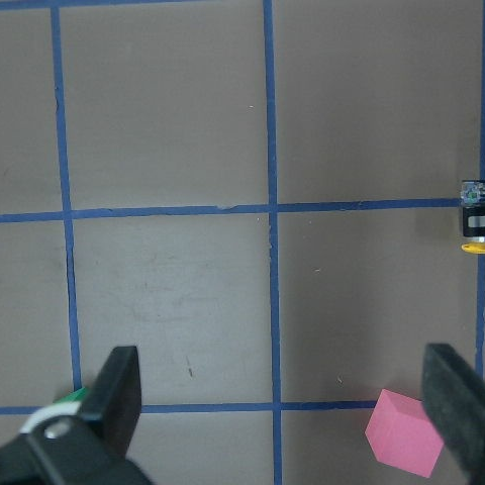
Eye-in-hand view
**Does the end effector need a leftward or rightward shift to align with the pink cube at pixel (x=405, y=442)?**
Right.

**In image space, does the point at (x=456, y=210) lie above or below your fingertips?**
Above.

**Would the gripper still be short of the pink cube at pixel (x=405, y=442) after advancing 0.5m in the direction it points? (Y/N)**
N.

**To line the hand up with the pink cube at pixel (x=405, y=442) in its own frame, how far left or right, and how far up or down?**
0.151m to the right, 0.242m down.

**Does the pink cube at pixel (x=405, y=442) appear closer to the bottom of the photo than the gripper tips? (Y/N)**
Y.

